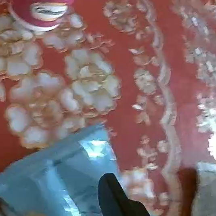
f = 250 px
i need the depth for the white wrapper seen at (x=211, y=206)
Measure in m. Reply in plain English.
It's about 0.216 meters away.
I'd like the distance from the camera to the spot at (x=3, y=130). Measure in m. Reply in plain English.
Looks like 0.151 meters.
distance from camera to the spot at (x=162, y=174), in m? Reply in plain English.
It's roughly 0.219 meters from the lens.
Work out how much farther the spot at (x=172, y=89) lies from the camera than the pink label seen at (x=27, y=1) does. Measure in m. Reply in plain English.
Close to 0.109 meters.
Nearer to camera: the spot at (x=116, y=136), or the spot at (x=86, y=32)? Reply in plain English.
Closer: the spot at (x=116, y=136)
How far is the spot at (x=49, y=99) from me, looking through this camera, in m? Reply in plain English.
The spot at (x=49, y=99) sits about 0.181 meters away.
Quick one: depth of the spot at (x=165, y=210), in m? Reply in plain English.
Its depth is about 0.206 meters.
